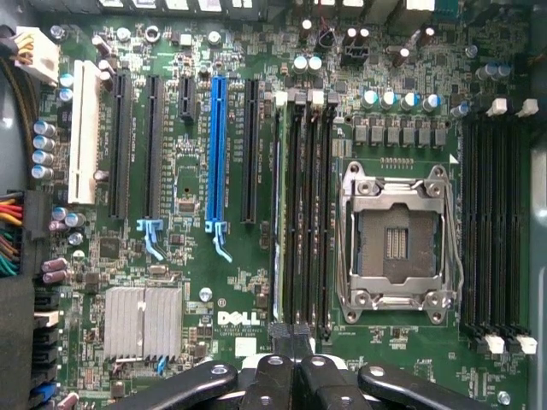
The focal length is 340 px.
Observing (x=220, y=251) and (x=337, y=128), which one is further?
(x=337, y=128)

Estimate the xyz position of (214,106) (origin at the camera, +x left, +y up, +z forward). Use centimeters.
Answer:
(3.6, 6.3, 20.7)

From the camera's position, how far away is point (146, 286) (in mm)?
211

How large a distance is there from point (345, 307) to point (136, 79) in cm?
19.9

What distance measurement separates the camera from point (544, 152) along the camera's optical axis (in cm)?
21.7

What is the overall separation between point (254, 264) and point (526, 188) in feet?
0.622

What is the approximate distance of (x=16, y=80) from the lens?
0.649ft

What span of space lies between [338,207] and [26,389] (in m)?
0.206

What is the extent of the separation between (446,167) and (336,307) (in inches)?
4.60

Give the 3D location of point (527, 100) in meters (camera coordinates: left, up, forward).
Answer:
(-0.157, 0.067, 0.205)

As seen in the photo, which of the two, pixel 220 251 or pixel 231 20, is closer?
pixel 220 251

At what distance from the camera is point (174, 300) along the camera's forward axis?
0.674 ft

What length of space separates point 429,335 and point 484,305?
4.0 centimetres

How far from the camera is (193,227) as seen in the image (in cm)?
21.4

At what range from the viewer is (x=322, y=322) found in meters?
0.212

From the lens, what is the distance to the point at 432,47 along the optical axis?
0.732 ft

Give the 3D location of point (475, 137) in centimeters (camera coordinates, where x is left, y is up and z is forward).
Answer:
(-13.4, 4.7, 21.9)

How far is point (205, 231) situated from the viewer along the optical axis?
0.214 metres

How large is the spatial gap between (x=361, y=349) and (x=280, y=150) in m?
0.137

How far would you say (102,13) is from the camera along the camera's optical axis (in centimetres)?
21.5
